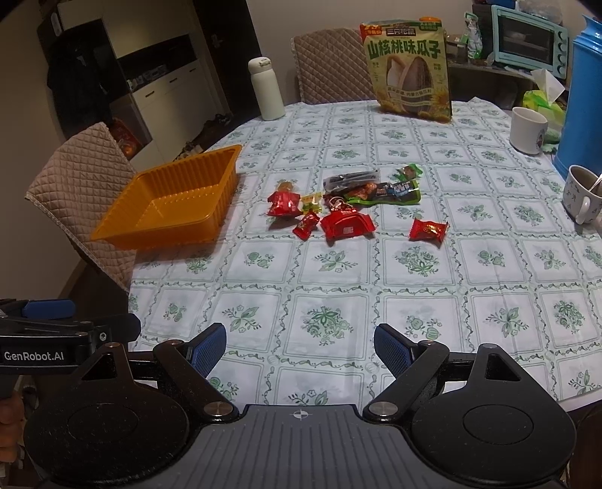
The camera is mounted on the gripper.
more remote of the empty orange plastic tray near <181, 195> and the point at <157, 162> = point at <157, 162>
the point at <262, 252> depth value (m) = 0.38
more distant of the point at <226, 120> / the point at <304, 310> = point at <226, 120>
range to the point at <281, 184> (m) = 0.46
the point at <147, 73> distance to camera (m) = 1.93
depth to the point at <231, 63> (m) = 2.60
